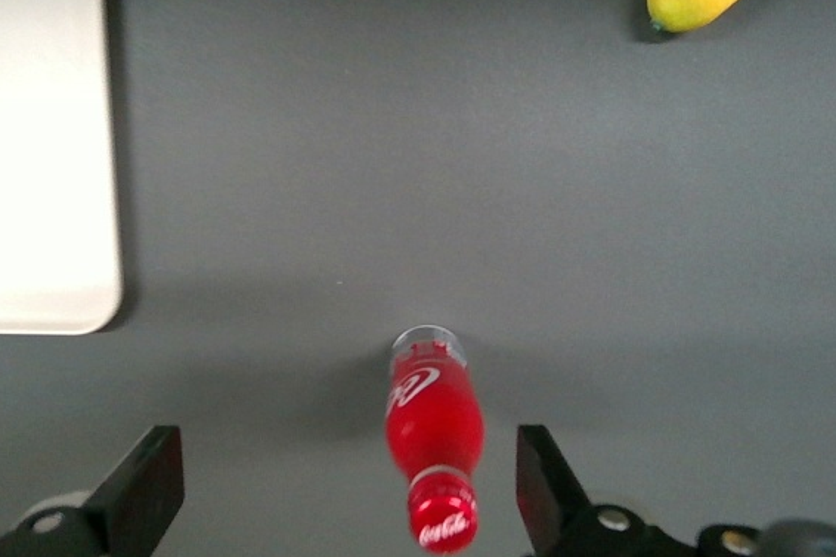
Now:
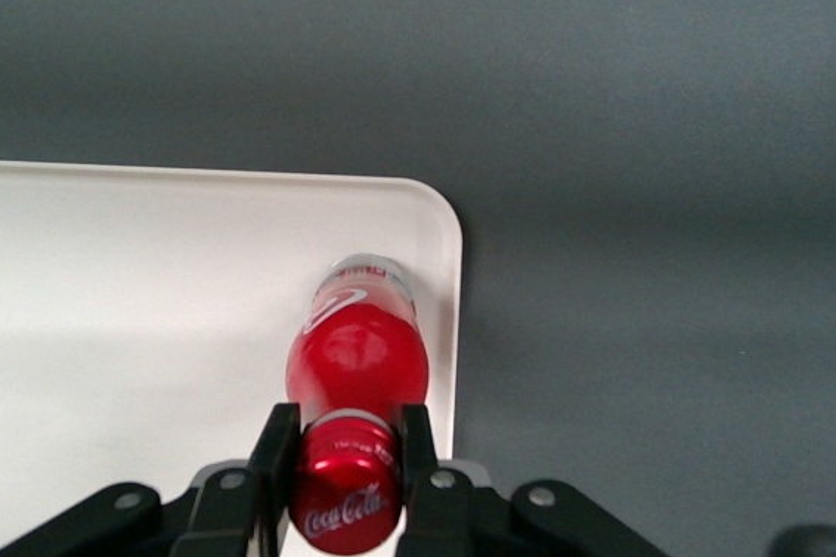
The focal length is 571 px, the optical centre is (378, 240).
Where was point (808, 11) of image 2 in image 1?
out of view
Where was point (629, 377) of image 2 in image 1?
[248, 93]
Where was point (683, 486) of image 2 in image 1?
[296, 182]
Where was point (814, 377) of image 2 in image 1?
[403, 87]
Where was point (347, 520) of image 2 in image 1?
moved
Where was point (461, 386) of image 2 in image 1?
[109, 107]
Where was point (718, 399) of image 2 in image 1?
[323, 109]
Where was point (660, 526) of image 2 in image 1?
[280, 215]
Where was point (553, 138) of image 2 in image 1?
out of view
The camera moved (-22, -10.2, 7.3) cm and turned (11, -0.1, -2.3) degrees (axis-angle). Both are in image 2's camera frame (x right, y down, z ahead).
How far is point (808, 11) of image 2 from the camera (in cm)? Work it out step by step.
Same point in image 1: out of view, so can't triangulate
Depth ≈ 32.0 cm
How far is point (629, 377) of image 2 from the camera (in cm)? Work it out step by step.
Same point in image 1: (248, 93)
Lens distortion: small
With the camera's turn undone = (248, 93) rotated by (-11, 0.1, 2.3) degrees = (257, 201)
Parallax in x = 257 − 629 = -372 px
Pixels from centre = 257 − 378 = -121 px
Depth = (focal length × move right − pixels from centre × move ahead) ÷ parallax = (571 × (-22) − (-121) × 7.3) ÷ (-372) = (-12562 − (-883.3)) ÷ (-372) = -11678.7 ÷ (-372) = 31.4 cm
